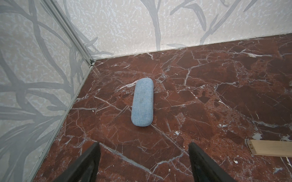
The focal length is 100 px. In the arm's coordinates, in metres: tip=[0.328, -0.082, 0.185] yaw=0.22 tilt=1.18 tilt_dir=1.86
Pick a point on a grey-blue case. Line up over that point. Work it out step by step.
Grey-blue case: pixel (142, 102)
Where the gripper would land: (157, 170)
Offset right in the picture ≈ -0.026 m
Offset up in the picture ≈ 0.144 m
Picture right, in the arm's axes = (cos(yaw), sin(yaw)) = (cos(0.22), sin(0.22)) = (0.976, 0.218)
Picture up, in the arm's axes = (-sin(yaw), cos(yaw)) = (-0.218, 0.976)
Move = offset right · picture right + offset up · picture up = -0.026 · (0.976, 0.218) + 0.144 · (-0.218, 0.976) = (-0.057, 0.135) m
Target = tip + move = (0.328, -0.082) + (-0.057, 0.135) = (0.271, 0.053) m
Length of the move = √((-0.057)² + 0.135²) = 0.147 m
Lined up before moving (within 0.02 m)? 0.147 ≥ 0.02, so no
